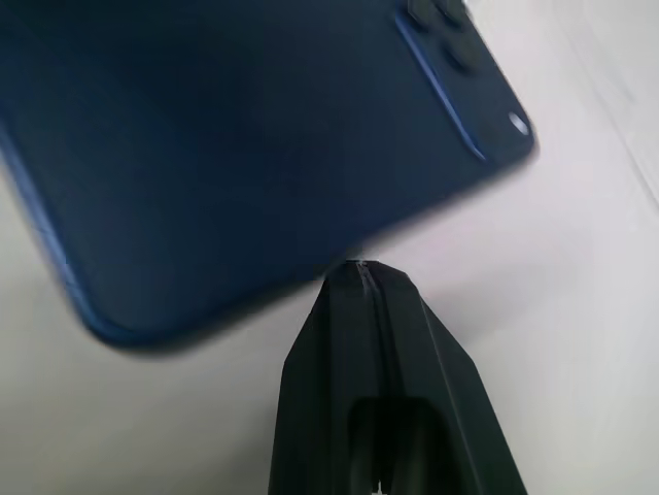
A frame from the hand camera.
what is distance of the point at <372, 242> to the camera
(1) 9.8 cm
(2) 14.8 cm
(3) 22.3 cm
1
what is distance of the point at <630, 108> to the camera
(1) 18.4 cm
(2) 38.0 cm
1
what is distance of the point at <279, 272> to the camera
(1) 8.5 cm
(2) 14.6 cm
1
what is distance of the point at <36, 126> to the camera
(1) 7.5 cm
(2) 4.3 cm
1
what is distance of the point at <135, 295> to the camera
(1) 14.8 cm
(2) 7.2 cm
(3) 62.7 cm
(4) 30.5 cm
2
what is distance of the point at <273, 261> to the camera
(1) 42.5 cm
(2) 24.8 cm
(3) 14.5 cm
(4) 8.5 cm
4
